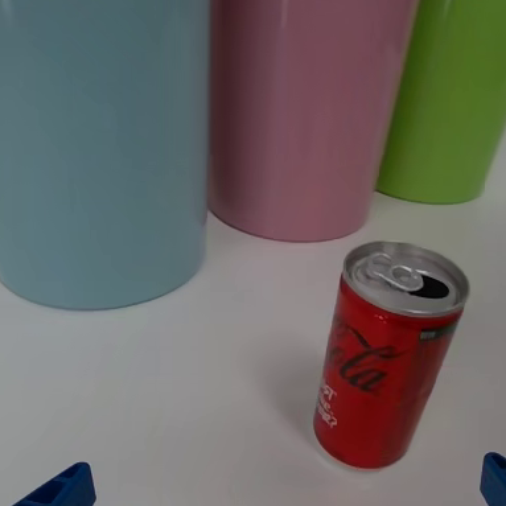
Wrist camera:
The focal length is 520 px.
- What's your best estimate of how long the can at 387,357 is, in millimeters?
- about 112mm
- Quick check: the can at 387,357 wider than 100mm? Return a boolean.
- false
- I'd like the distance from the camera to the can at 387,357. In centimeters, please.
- about 21.1cm
